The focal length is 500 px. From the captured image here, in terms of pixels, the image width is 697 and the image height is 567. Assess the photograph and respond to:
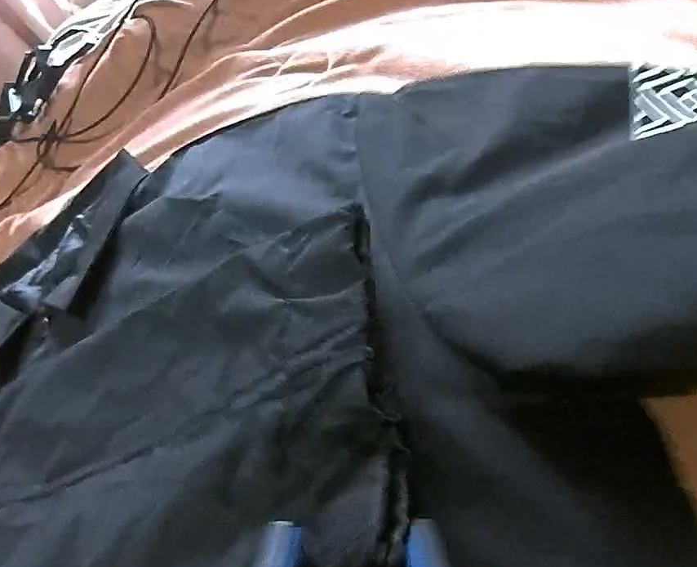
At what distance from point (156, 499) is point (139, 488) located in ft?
0.038

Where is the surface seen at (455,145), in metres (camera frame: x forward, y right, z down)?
(0.178, 0.038, -0.052)

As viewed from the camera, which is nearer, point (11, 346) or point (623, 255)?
point (623, 255)

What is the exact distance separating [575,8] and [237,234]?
0.802ft

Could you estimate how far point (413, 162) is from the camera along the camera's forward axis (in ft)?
0.592

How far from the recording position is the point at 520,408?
12.5cm

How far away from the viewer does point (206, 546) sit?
0.125m

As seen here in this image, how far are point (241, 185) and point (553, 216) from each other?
0.486 feet

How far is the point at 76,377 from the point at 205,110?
0.247 meters

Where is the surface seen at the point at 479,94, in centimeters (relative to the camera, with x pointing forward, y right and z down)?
(20.2, 5.4, -8.4)

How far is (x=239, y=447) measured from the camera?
0.137m

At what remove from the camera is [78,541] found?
0.148 m

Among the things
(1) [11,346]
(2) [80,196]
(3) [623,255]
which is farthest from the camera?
(2) [80,196]

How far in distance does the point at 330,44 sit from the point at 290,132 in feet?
0.457

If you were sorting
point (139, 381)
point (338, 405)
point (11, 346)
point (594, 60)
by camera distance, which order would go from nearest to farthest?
1. point (338, 405)
2. point (139, 381)
3. point (594, 60)
4. point (11, 346)

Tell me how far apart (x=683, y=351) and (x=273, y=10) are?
0.455 meters

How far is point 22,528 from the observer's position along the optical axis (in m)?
0.168

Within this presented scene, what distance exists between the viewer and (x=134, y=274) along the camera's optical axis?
0.779 feet

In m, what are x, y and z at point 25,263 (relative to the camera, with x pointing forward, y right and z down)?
(0.343, -0.253, -0.031)

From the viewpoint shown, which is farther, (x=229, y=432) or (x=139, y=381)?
(x=139, y=381)

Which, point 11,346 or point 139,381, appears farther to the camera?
point 11,346

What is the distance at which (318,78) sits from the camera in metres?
0.320

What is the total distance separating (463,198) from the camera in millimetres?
159
